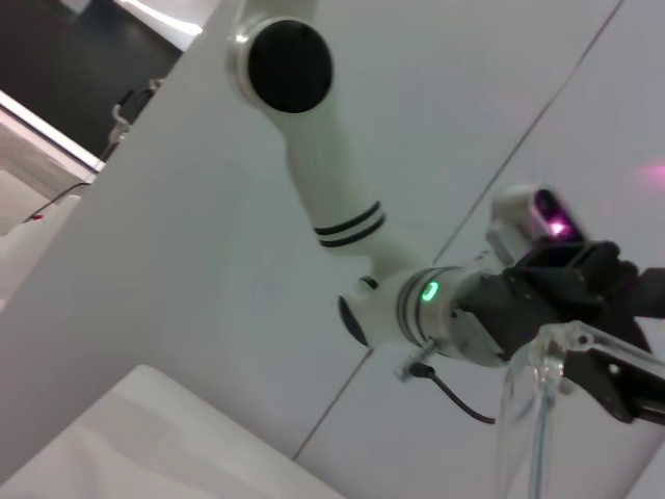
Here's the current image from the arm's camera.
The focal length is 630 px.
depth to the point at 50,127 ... 386.7 cm.
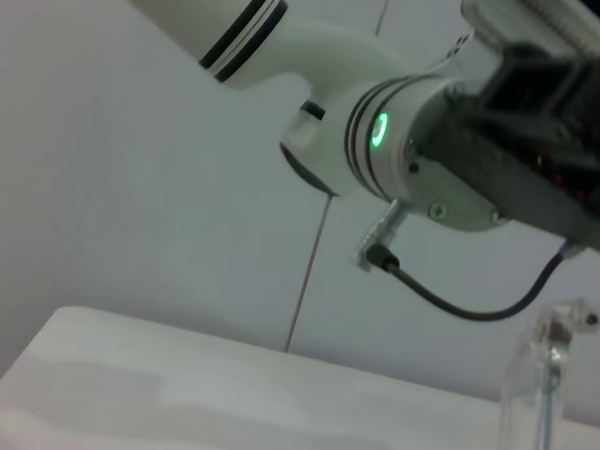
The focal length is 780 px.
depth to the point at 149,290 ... 74.2 cm.
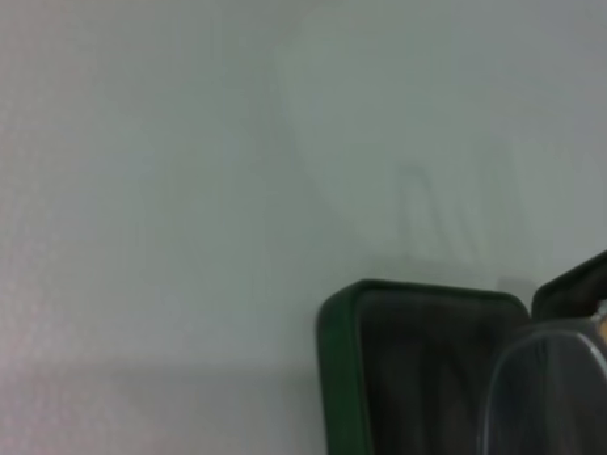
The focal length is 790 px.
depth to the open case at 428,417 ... 19.4 cm.
